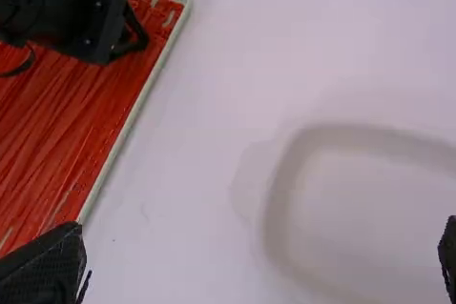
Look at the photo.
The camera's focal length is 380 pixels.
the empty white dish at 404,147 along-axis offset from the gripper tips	7.5 in
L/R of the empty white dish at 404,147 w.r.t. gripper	right
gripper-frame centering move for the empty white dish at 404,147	right 4.5 in, down 3.7 in
